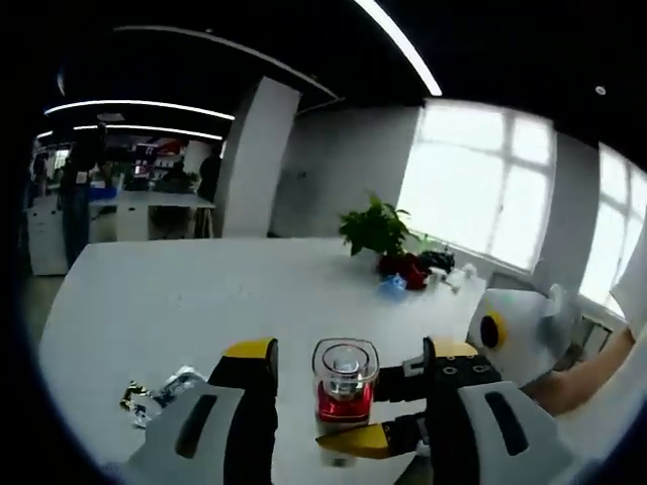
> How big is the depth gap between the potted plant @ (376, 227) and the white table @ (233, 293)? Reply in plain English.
Looks like 0.44 metres.
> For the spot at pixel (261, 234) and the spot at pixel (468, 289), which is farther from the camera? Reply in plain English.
Farther: the spot at pixel (261, 234)
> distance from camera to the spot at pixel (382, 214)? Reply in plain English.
Maybe 1.03 metres.
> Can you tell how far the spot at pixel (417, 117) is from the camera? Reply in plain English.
The spot at pixel (417, 117) sits about 2.15 metres away.
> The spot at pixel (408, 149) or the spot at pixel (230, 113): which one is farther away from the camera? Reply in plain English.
The spot at pixel (230, 113) is further away.
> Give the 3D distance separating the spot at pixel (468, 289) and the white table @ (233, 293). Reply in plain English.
Around 1.25 metres, point to point.
